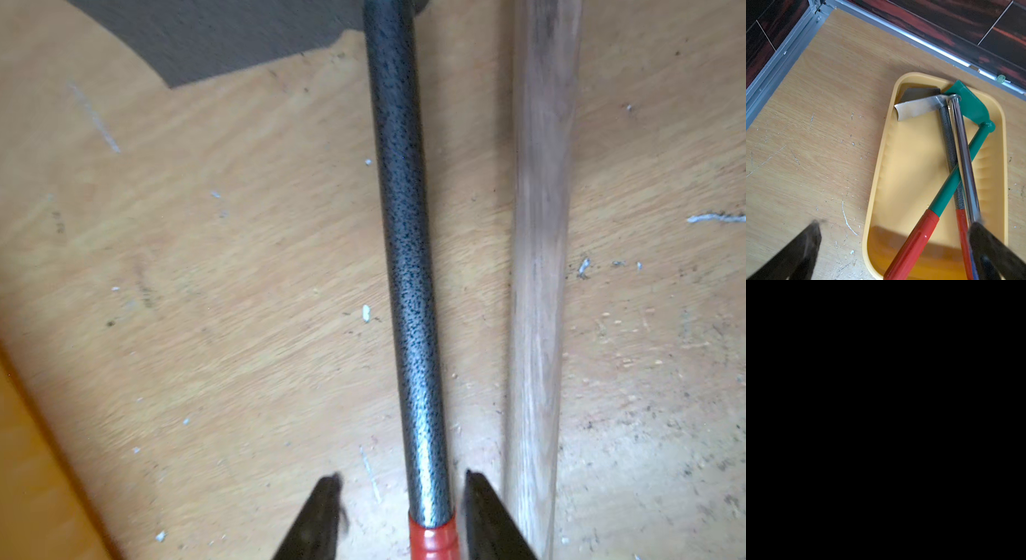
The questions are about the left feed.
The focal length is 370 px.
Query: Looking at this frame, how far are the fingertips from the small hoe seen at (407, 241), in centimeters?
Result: 9.8
